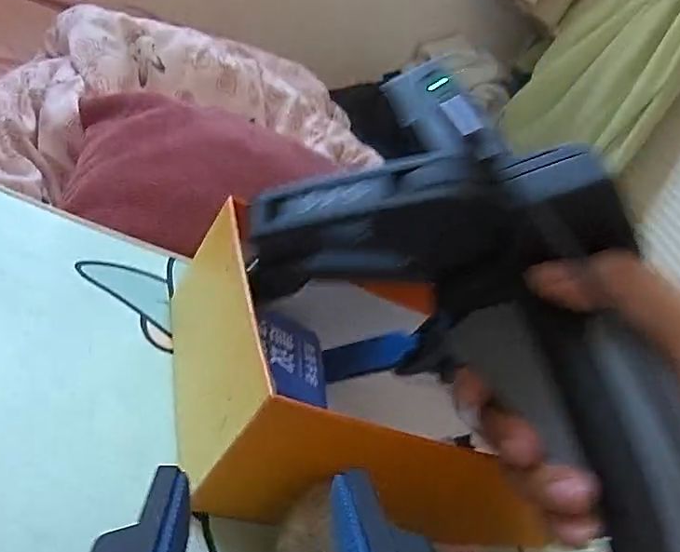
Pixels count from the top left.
**What is the true 3D distance from the point at (662,294) to the point at (279,223) (centimeters)?**
12.9 cm

**At what distance from the camera does the point at (279,223) appear (centimeters)?**
19.4 cm

**What distance separates the point at (39,262) from the camera (centimeters)?**
24.7 cm

**The point at (27,94) vs the point at (470,278): is the first one nearer the camera? Write 1 for yes and 0 for no.**
0

**I need the actual distance from the point at (27,94) to the point at (470,278), not the on-screen one. Answer in centimeters.**
59.4 cm

**Guess how far the point at (396,455) is from the lens. Answer in centimeters.**
20.2 cm

**I'd like the distance from the camera to the point at (145,4). Answer in centimeters.**
116.4 cm

**distance camera the point at (662,294)
Answer in centimeters.**
16.1 cm

